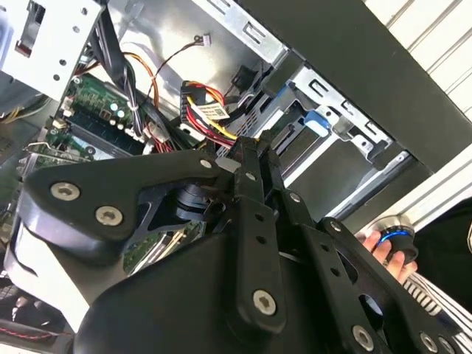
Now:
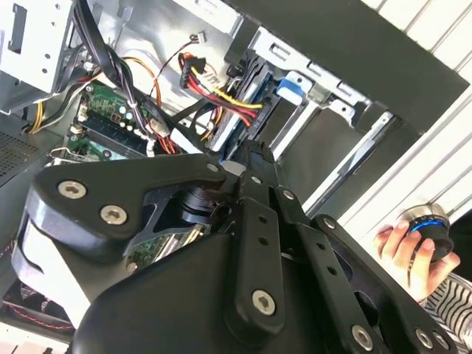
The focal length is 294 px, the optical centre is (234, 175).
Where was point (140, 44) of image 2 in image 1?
[137, 37]
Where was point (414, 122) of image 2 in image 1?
[427, 163]
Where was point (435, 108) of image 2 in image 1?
[447, 153]
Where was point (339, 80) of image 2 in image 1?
[368, 120]
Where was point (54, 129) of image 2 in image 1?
[30, 119]
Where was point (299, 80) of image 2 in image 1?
[328, 113]
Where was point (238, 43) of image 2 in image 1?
[278, 74]
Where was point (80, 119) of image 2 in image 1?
[65, 114]
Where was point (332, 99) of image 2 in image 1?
[354, 133]
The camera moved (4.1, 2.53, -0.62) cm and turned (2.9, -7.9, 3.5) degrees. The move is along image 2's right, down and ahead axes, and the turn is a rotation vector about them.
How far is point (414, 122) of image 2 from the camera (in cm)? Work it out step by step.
Match in image 1: (427, 163)
Lens distortion: small
With the camera's turn undone = (427, 163) rotated by (-2.9, 7.9, -3.5) degrees = (490, 163)
Shift in x = 490 - 414 = 76 px
Pixels from centre = 490 - 234 = 256 px
Depth = (focal length * move right - pixels from centre * move ahead) / shift = (294 * 4.1 - 256 * (-0.62)) / 76 = (1205.4 - (-158.72)) / 76 = 1364.12 / 76 = 17.9 cm
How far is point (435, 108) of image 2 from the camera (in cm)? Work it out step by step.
Match in image 1: (447, 153)
Lens distortion: small
With the camera's turn undone = (447, 153) rotated by (-2.9, 7.9, -3.5) degrees = (513, 150)
Shift in x = 513 - 435 = 78 px
Pixels from centre = 513 - 234 = 279 px
Depth = (focal length * move right - pixels from centre * move ahead) / shift = (294 * 4.1 - 279 * (-0.62)) / 78 = (1205.4 - (-172.98)) / 78 = 1378.38 / 78 = 17.7 cm
